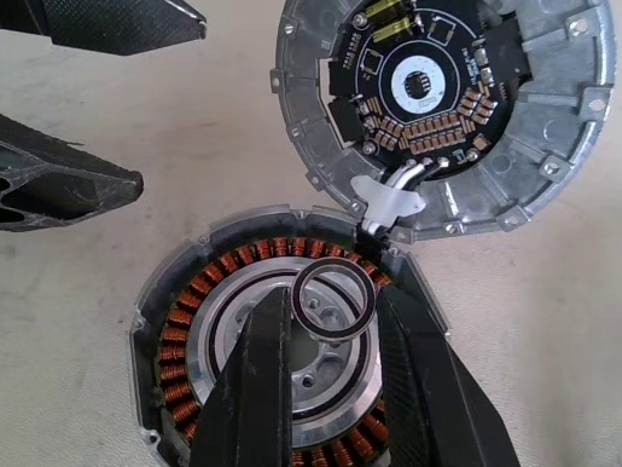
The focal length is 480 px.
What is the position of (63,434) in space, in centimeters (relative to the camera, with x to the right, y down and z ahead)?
(-7.3, 5.9, 13.5)

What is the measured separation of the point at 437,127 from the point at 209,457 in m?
0.083

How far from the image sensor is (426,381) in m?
0.071

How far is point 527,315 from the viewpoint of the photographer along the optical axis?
15.7 cm

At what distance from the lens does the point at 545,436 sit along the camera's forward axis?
13.5cm

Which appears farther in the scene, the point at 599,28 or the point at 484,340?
the point at 484,340

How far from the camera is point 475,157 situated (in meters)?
0.108

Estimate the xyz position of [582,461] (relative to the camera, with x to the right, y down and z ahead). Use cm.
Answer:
(7.3, 6.1, 13.1)

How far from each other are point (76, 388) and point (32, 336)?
28 millimetres

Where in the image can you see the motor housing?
(296, 363)

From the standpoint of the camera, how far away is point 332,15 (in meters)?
0.110

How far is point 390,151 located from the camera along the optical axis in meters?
0.115

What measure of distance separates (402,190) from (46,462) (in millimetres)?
124

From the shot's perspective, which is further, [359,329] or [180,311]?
[180,311]

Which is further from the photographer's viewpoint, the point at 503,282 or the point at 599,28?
the point at 503,282

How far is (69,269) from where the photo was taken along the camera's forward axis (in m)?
0.172

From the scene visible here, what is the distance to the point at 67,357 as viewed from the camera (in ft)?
0.490

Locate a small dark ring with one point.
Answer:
(333, 299)

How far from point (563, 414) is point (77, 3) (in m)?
0.184
